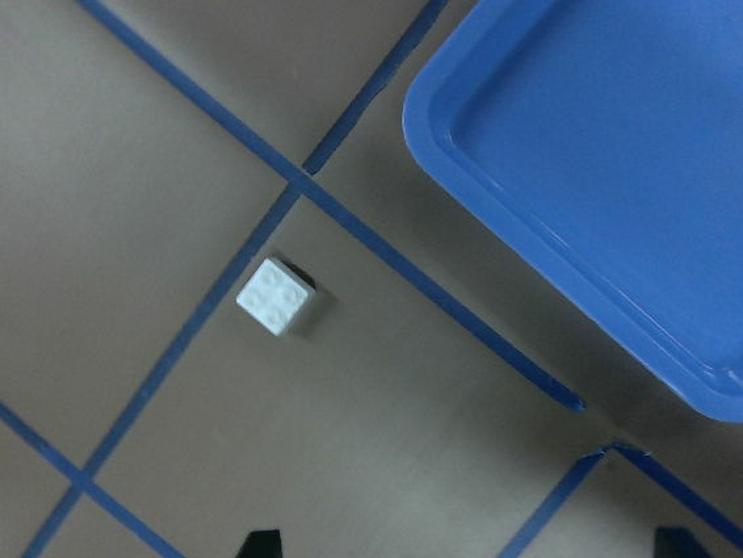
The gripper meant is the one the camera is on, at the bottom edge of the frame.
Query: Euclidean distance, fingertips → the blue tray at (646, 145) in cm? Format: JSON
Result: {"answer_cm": 27.1}
